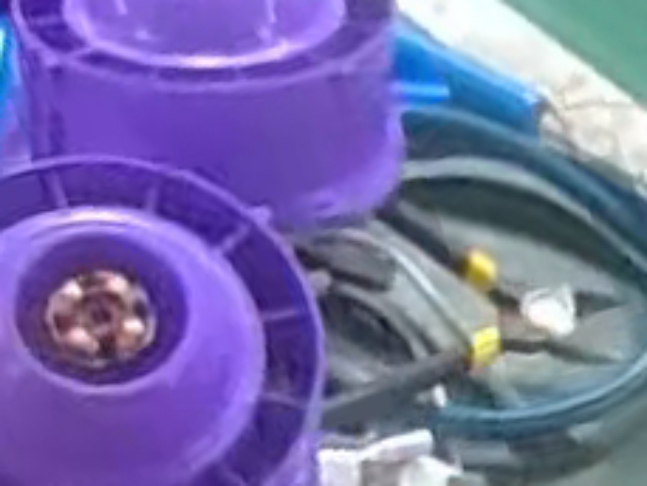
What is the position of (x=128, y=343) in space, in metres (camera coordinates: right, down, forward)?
(-0.054, 0.028, 0.506)

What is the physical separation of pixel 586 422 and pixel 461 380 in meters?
0.044

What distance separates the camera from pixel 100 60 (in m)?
0.599

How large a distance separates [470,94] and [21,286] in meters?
0.236

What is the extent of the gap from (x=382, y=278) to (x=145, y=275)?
150mm

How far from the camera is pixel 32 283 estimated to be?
520mm

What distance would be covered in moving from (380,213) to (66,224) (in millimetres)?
149

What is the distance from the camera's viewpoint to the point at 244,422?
51.3 cm

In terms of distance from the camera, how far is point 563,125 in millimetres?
709

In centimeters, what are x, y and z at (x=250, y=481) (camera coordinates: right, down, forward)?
(-2.0, 6.6, 50.9)

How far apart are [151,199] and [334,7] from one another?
12.1 cm

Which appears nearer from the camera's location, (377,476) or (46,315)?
(46,315)

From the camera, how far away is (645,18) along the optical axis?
85.1 centimetres

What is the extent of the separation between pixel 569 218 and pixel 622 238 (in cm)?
2.0

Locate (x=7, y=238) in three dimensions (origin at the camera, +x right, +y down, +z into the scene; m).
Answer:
(-0.092, -0.001, 0.532)

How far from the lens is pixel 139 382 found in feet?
1.655

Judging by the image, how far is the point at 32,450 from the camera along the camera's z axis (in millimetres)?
505

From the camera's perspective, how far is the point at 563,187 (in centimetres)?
68.4

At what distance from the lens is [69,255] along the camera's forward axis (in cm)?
52.2
